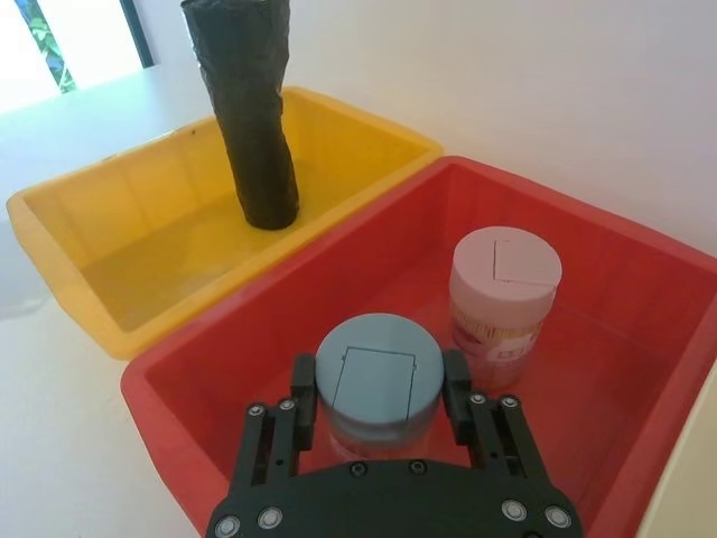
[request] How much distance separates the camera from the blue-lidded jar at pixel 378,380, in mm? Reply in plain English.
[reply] The camera is separated from the blue-lidded jar at pixel 378,380 by 160 millimeters.
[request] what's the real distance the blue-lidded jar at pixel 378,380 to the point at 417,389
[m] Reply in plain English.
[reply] As the crow flies, the blue-lidded jar at pixel 378,380 to the point at 417,389 is 0.014 meters.
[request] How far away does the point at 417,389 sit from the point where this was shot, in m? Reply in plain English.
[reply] The distance from the camera to the point at 417,389 is 0.157 meters.
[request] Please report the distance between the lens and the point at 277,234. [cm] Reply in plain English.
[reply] The z-distance from the camera to the point at 277,234 is 35.5 centimeters.
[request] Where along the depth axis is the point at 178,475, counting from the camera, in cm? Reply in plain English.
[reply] Seen from the camera, the point at 178,475 lies at a depth of 15.5 centimeters.
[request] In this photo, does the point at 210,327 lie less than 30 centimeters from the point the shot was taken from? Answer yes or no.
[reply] Yes.
